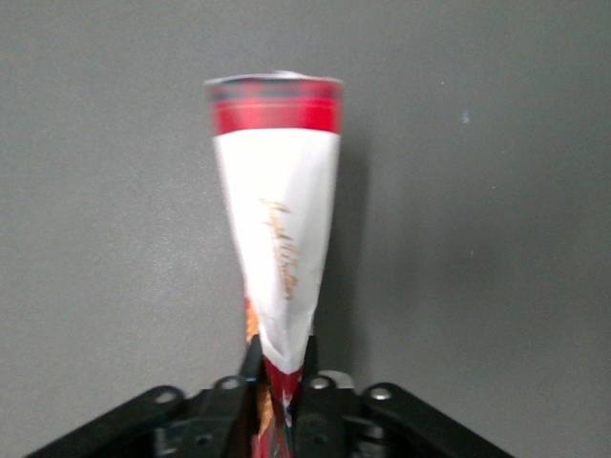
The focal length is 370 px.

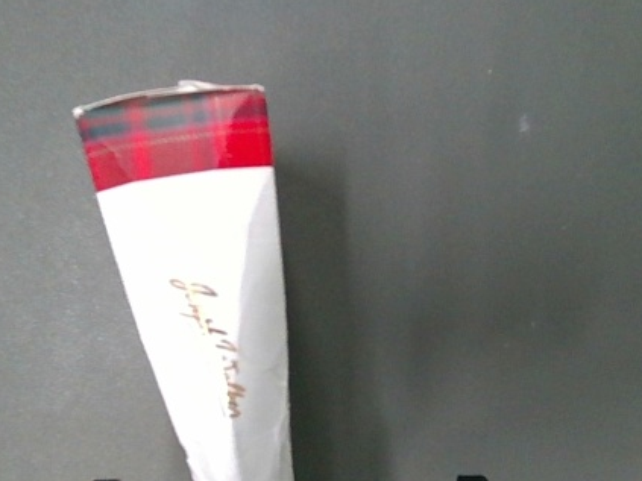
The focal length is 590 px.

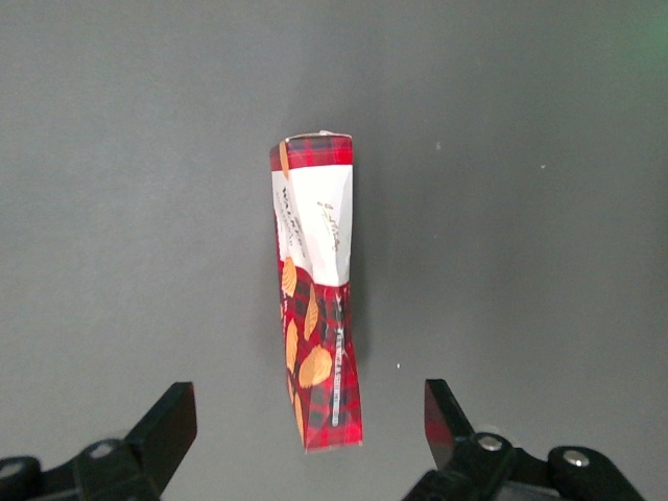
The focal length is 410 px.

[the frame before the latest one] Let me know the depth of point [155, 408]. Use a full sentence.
The range from the camera to point [155, 408] is 232 mm.
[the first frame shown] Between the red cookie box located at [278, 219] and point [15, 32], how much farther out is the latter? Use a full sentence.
Subtracting the depth of the red cookie box located at [278, 219] from that of point [15, 32] gives 90 mm.
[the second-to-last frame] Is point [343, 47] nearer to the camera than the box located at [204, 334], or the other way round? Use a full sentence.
Looking at the box located at [204, 334] and point [343, 47], what sits nearer the lens is the box located at [204, 334].
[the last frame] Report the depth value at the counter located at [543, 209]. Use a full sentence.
The distance between the lens and the counter located at [543, 209] is 411 mm.
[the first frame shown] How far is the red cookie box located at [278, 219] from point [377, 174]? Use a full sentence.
The distance of the red cookie box located at [278, 219] from point [377, 174] is about 126 mm.
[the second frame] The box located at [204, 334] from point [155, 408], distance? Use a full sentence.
Point [155, 408] lies at a distance from the box located at [204, 334] of about 125 mm.
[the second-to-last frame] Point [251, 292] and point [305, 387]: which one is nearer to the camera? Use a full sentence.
Comparing how far point [251, 292] and point [305, 387] are from the camera, the nearer is point [251, 292].
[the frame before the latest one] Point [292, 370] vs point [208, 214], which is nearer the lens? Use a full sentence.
In the depth comparison of point [292, 370] and point [208, 214], the closer one is point [208, 214].
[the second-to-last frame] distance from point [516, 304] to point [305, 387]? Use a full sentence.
Going straight from point [516, 304] to point [305, 387] covers 97 mm.
